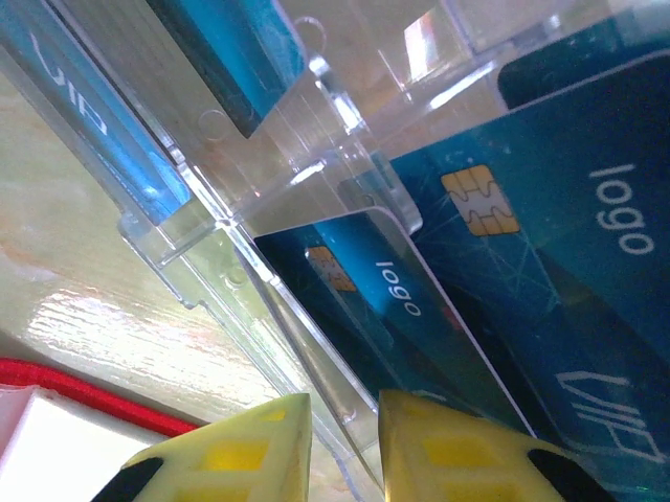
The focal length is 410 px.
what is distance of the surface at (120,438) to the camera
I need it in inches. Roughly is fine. about 5 inches
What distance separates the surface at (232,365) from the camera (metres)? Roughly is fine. about 0.14 metres
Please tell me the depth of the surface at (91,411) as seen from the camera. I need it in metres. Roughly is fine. about 0.13 metres
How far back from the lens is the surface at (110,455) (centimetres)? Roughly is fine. about 14 centimetres
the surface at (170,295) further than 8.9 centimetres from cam yes
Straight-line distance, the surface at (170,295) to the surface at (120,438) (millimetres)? about 54 millimetres
